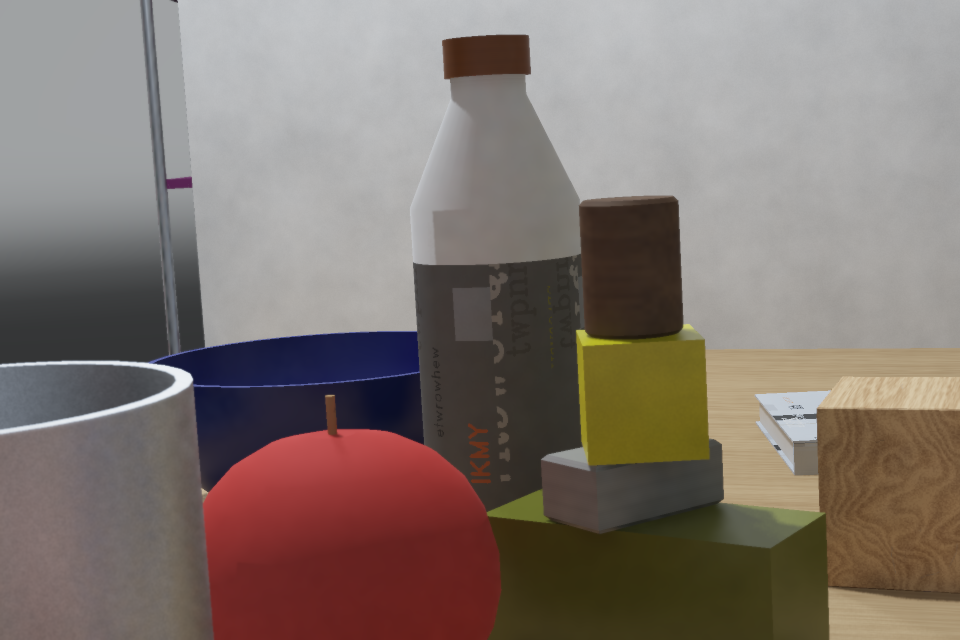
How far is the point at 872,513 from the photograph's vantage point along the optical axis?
1.587 feet

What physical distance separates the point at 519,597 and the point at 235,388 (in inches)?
6.58

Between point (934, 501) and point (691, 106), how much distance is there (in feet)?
1.877

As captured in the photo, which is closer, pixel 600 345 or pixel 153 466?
pixel 153 466

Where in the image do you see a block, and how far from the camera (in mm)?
[627, 489], 426 mm

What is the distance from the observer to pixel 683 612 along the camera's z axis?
416 mm

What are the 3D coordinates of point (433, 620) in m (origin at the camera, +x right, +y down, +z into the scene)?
(-0.011, 0.073, 0.366)

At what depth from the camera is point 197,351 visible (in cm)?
67.9

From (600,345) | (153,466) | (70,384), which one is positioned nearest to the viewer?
(153,466)

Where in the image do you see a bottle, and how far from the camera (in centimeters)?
[496,278], 49.4 centimeters

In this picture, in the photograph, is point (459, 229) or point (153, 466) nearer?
point (153, 466)

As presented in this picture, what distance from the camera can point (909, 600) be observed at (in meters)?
0.474

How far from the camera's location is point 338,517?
0.363 metres

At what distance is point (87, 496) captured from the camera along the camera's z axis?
0.813 ft

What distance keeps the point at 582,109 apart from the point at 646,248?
63.2 cm

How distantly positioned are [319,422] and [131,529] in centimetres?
31.0

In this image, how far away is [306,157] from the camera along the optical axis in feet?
3.653

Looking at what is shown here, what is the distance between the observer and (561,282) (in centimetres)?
50.2

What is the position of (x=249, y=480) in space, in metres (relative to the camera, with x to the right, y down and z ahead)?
(-0.058, 0.040, 0.377)
